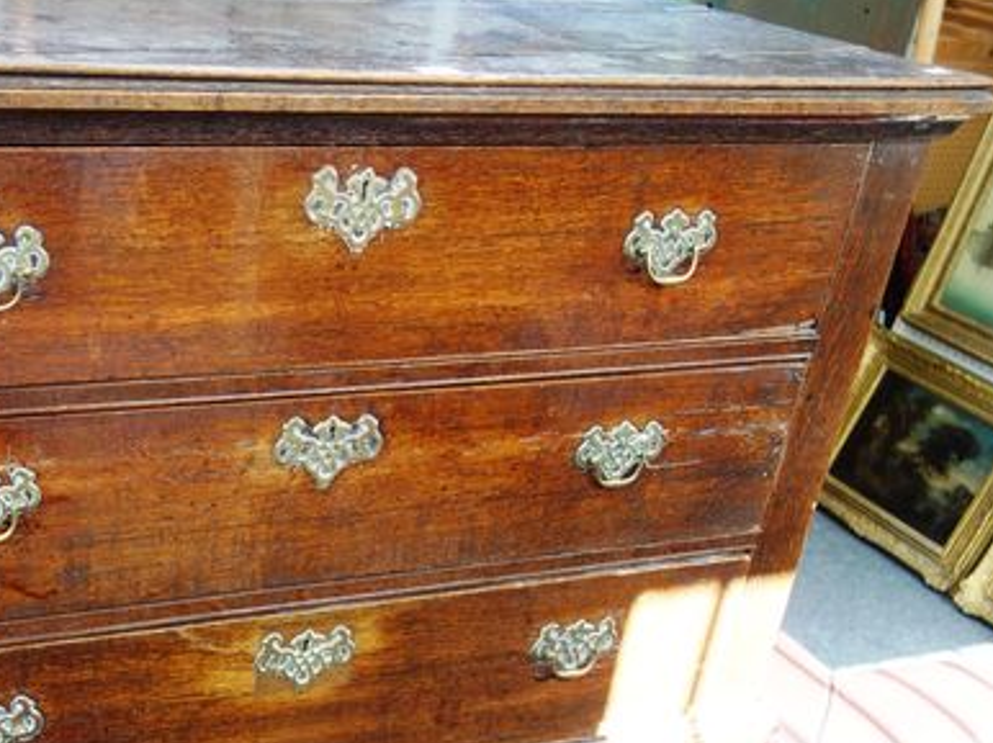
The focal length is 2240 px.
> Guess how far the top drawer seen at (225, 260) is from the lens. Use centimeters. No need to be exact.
164 cm
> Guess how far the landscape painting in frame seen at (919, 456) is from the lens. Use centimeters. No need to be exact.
333 cm
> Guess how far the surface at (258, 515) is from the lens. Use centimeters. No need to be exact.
174 cm
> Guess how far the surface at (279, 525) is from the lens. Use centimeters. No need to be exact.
175 cm
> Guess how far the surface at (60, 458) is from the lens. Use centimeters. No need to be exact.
166 cm
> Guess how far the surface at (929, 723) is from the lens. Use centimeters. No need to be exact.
213 cm
